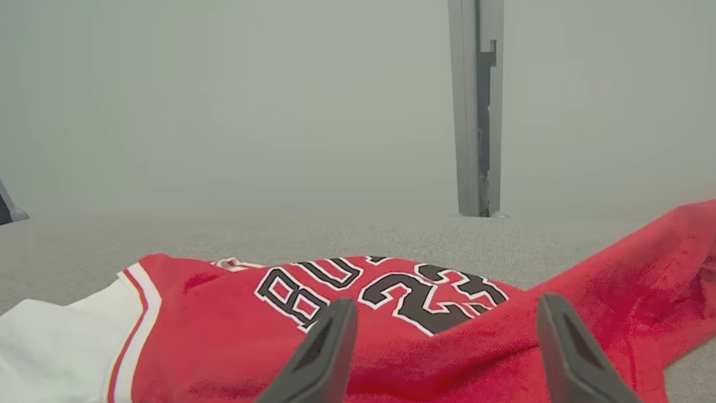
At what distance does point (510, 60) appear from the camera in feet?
2.093

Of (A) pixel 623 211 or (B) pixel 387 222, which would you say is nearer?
(B) pixel 387 222

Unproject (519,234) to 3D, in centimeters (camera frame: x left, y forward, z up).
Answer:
(-14.3, 38.7, -2.7)

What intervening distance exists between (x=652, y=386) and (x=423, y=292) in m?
0.125

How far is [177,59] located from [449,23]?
1.451 ft

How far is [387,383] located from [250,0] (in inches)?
26.48

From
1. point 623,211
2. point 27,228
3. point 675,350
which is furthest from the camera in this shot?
point 623,211

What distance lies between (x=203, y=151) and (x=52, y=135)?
320 millimetres

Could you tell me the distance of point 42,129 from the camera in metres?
0.974

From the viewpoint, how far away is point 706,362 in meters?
0.205

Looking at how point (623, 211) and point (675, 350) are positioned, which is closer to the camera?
point (675, 350)

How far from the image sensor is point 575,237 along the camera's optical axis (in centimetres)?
36.5

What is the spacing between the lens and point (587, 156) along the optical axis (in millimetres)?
643

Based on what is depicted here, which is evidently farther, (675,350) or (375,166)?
(375,166)

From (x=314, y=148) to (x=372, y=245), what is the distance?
427 mm

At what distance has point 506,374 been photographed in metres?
0.178

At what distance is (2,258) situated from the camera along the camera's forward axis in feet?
1.599

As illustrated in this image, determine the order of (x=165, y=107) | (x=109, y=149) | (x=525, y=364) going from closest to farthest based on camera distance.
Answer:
(x=525, y=364), (x=165, y=107), (x=109, y=149)

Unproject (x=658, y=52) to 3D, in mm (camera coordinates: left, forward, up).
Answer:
(-389, 559, 199)

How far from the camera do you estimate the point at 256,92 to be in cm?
79.0

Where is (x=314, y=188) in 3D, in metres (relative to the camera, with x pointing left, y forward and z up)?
(0.076, 0.827, 0.020)

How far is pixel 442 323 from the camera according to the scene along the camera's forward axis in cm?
20.3

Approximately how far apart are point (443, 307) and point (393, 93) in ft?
1.771
